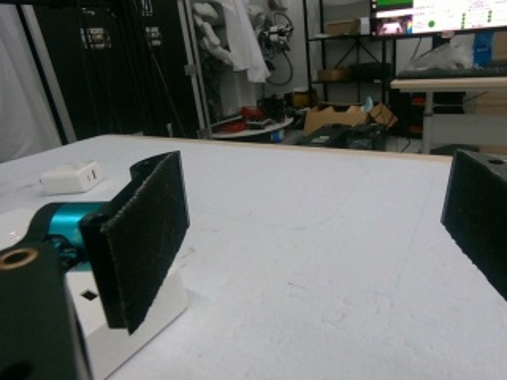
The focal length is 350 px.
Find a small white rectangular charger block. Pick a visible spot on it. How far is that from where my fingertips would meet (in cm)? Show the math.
Where the fingertips would meet: pixel (315, 209), depth ≈ 11.2 cm
Small white rectangular charger block: pixel (70, 178), depth ≈ 41.4 cm
Ahead = object depth - fingertip depth = 41.4 - 11.2 = 30.2 cm
Right of the fingertips ≈ -27.2 cm
Down from the fingertips ≈ -2.0 cm
Total distance = √(ahead² + right² + down²) = √(30.2² + (-27.2)² + (-2.0)²) = 40.7 cm
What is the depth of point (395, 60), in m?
2.97
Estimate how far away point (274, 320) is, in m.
0.20
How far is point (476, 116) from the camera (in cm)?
168.0
